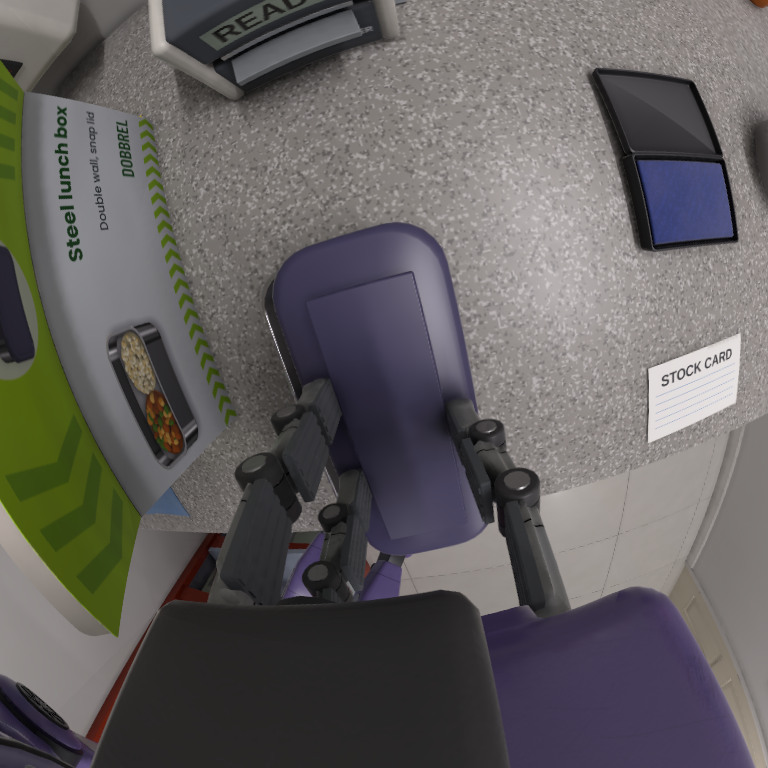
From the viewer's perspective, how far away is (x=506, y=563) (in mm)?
1570

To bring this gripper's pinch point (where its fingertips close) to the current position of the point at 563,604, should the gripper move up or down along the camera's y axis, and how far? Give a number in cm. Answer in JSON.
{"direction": "down", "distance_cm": 2.0}

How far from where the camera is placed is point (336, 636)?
19 millimetres

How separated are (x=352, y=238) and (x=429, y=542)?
7.19 inches

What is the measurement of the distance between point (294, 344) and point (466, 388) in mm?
85

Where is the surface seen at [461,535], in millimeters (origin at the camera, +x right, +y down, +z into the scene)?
(50, 97, 199)

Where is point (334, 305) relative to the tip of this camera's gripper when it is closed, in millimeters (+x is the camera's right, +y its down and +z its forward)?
(-29, -66, -7)

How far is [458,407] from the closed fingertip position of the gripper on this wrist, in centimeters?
3.3

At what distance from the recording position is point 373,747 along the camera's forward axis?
0.011 metres

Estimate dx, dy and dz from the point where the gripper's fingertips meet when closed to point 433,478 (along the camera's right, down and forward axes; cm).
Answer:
(1.9, 2.0, 2.7)

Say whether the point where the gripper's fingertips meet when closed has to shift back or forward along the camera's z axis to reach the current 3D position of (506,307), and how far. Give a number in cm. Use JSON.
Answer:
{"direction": "forward", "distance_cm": 6.8}

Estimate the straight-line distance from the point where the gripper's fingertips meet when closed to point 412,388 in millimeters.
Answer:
31

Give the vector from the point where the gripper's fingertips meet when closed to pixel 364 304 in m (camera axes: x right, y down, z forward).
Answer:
(-0.016, -0.066, -0.007)

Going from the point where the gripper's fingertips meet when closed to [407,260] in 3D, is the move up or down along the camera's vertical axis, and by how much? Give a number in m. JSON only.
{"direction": "up", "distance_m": 0.085}

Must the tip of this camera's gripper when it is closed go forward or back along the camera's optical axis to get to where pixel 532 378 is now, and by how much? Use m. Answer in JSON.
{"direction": "forward", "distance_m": 0.085}

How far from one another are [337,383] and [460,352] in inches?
2.34

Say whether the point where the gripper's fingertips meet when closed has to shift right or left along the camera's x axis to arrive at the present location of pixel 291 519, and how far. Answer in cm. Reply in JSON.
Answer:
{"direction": "left", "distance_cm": 3.7}

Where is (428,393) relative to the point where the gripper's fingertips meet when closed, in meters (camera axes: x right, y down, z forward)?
(0.013, -0.027, 0.008)

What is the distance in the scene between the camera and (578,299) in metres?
0.208

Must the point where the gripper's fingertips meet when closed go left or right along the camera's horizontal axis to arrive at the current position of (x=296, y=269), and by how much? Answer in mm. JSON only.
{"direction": "left", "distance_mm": 47}
